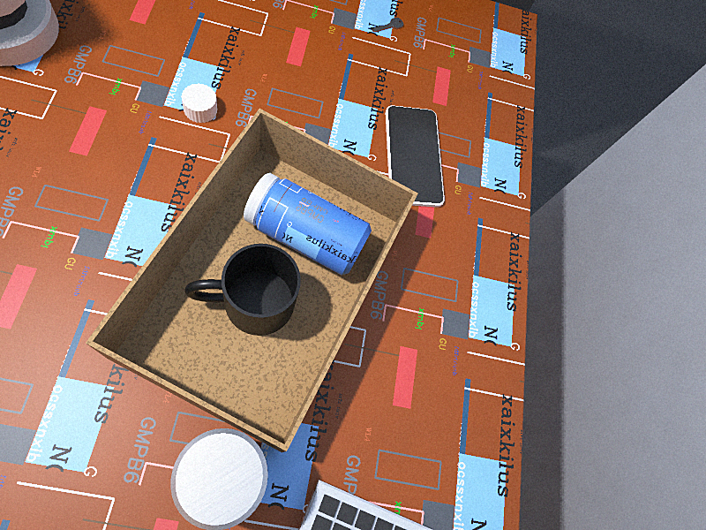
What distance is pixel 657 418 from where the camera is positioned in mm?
791

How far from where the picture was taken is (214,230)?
0.580 m

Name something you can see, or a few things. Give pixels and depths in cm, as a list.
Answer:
- key (393, 24): 74.4 cm
- can (219, 479): 39.5 cm
- mug (254, 289): 56.0 cm
- phone (415, 153): 66.4 cm

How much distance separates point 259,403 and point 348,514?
5.43 inches

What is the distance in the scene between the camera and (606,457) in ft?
2.898

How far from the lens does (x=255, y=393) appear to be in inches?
20.68

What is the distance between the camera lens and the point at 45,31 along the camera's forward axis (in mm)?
603

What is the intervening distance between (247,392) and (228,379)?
0.024 meters

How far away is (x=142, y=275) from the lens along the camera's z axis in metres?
0.478

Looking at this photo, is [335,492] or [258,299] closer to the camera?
[335,492]

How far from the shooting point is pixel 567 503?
0.962 m

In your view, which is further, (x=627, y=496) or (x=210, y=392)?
(x=627, y=496)

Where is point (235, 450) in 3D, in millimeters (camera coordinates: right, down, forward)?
(-94, 147, 404)

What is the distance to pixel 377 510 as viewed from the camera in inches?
19.59

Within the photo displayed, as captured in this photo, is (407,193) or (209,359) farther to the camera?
(407,193)

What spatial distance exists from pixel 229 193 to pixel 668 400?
2.344 feet

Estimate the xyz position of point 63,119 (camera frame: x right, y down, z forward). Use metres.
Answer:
(-0.340, -0.170, 0.597)

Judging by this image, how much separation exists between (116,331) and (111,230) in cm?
13.1
